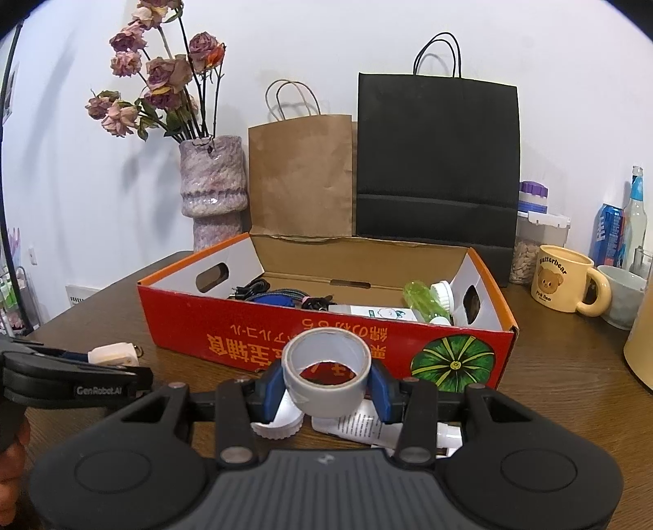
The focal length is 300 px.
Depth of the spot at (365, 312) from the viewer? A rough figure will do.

Around 0.26 m.

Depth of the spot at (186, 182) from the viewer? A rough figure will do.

Around 0.49 m.

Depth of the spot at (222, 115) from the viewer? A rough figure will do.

Around 0.54 m.

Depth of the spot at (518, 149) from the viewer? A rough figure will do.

Around 0.35 m.

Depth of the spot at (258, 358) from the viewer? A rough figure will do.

Around 0.24 m.

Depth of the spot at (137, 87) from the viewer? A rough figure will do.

Around 0.55 m.

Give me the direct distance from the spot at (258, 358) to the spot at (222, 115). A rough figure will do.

About 0.56 m apart.

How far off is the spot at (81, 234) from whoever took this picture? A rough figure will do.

About 0.79 m.

